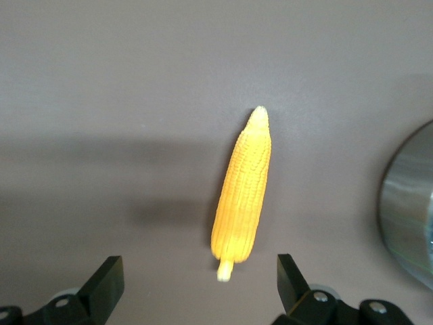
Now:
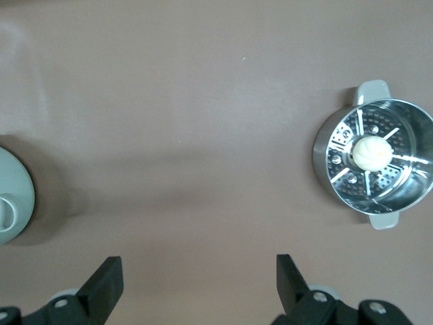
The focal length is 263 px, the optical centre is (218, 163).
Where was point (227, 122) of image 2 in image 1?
[233, 105]
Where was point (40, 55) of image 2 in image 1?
out of view
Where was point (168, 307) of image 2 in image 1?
out of view
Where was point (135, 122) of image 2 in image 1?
[51, 75]
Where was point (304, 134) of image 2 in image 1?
[371, 151]
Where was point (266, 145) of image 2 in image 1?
[299, 160]
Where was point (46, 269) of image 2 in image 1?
out of view
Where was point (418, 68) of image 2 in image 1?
out of view
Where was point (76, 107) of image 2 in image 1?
out of view
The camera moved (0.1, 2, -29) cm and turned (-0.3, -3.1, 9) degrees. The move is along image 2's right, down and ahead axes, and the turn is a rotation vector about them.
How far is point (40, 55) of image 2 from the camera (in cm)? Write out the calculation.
In image 1: out of view, so can't triangulate
Estimated depth ≈ 57.3 cm
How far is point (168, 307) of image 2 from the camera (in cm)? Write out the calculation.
In image 1: out of view, so can't triangulate
Estimated depth ≈ 65.4 cm
